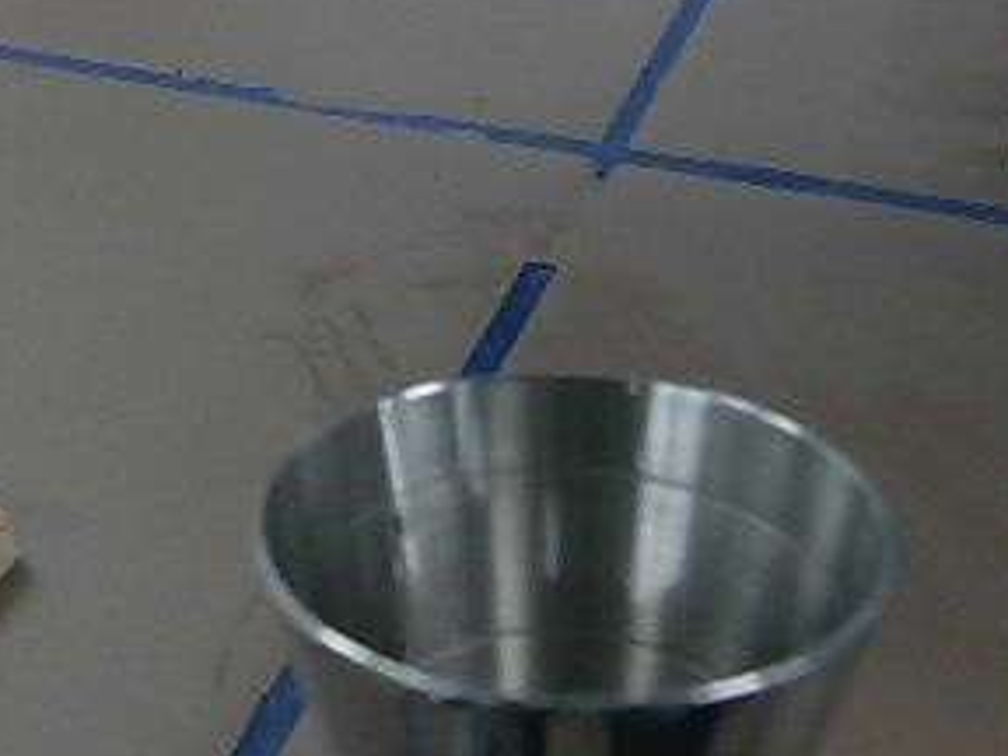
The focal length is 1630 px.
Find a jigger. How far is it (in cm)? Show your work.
Pixel: (516, 743)
Edges: (313, 708), (831, 708)
Span in the image = 831 - 313 = 518 px
True span ≈ 6.1 cm
Distance from the camera = focal length · true span / span in the image = 1630 · 6.1 / 518 = 19.2 cm
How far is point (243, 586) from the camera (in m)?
0.410
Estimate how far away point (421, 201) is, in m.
0.554
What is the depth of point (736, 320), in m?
0.492
